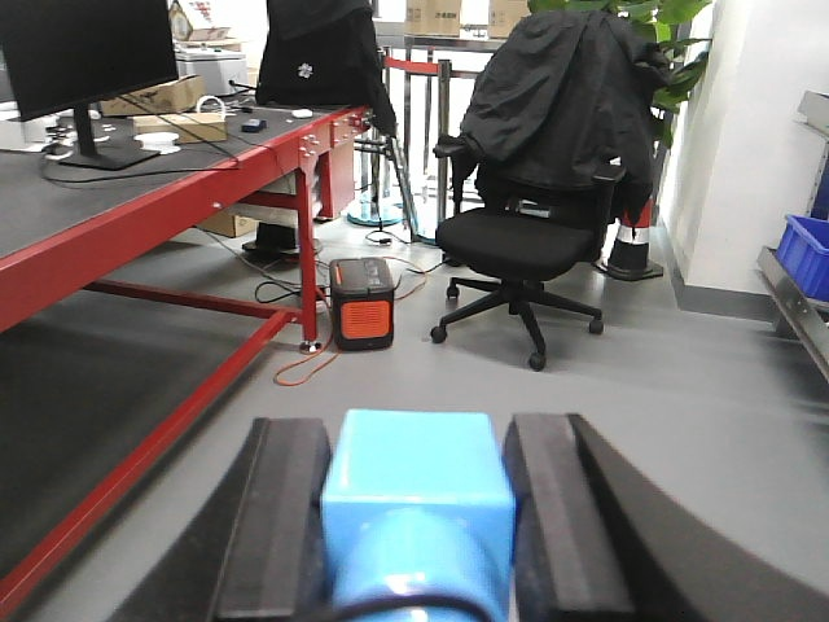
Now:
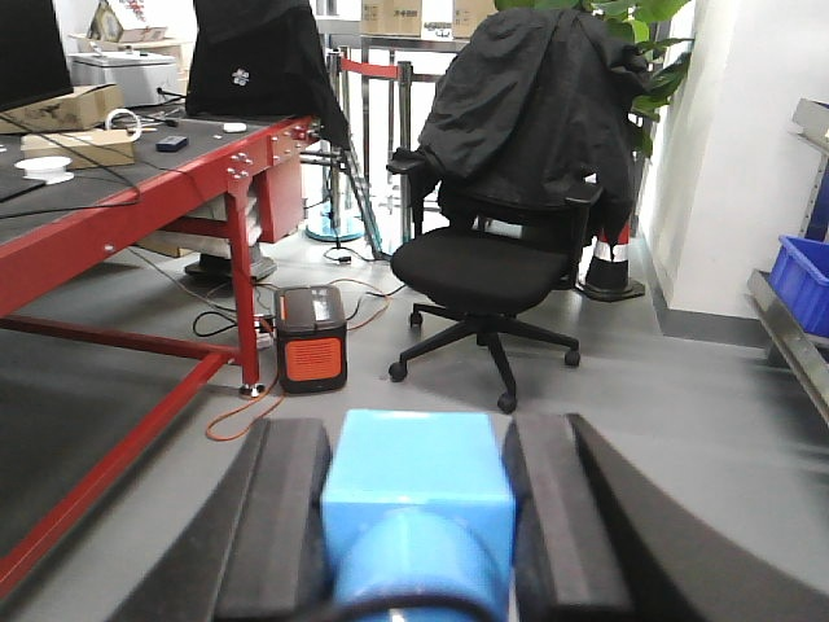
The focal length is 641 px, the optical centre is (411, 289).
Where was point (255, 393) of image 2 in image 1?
[313, 349]
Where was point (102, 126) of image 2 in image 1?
[192, 110]
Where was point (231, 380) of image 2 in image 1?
[292, 338]
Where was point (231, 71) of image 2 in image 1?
[297, 65]
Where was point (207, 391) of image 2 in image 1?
[272, 347]
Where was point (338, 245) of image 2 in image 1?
[379, 228]
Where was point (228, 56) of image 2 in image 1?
[295, 52]
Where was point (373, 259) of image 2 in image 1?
[411, 242]
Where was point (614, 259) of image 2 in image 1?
[635, 242]
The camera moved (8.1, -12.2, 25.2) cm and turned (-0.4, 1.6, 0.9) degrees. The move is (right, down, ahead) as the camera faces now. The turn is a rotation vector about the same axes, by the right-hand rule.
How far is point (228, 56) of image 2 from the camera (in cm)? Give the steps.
Match in image 1: (295, 52)
Lens distortion: small
Without the rotation = (295, 52) rotated by (0.4, -1.6, -0.9) degrees = (272, 48)
Shift in x = 272 - 228 = 44 px
Pixels from centre = 272 - 411 = -139 px
Depth = (focal length × move right - pixels from centre × move ahead) / shift = (641 × 8.1 - (-139) × 25.2) / 44 = (5192.1 - (-3502.8)) / 44 = 8694.9 / 44 = 197.6 cm
